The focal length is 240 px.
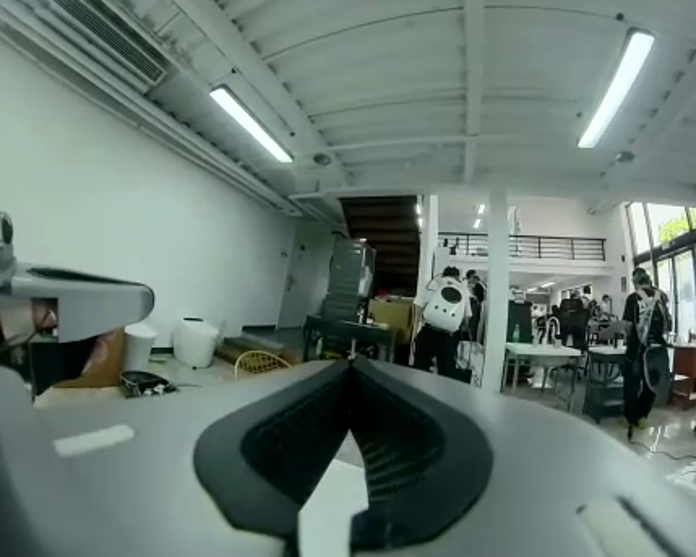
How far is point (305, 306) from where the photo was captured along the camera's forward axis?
524.1cm

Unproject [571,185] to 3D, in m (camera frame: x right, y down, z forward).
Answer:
(2.773, -1.040, 2.230)

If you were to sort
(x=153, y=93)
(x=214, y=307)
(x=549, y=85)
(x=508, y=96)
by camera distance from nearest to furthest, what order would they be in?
(x=549, y=85) < (x=508, y=96) < (x=153, y=93) < (x=214, y=307)

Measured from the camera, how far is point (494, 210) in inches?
102.28

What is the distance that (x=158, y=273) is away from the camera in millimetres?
2520

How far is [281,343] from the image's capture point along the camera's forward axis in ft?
12.548

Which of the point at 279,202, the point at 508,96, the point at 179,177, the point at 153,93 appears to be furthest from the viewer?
the point at 279,202

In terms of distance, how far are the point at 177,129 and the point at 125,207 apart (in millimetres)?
1026

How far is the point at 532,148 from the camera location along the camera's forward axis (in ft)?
6.597

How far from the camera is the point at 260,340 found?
3.640 m

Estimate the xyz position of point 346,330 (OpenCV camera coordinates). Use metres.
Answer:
(-0.018, 0.557, 2.629)

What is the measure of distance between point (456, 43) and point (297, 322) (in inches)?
197.77

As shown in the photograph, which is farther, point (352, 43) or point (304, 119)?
point (304, 119)

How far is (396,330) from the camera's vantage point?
9.069 ft

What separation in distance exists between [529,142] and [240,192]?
3.924m

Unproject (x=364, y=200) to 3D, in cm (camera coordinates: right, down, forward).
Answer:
(25.7, -122.6, 372.2)

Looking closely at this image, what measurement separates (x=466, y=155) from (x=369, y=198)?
1737 millimetres

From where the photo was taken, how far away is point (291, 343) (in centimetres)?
394.9

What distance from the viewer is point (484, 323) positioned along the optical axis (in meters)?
2.832

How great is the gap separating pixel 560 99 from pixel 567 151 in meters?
0.847

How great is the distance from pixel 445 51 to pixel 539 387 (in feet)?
11.281

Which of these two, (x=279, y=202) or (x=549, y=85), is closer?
(x=549, y=85)

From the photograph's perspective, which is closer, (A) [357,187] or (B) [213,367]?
(B) [213,367]
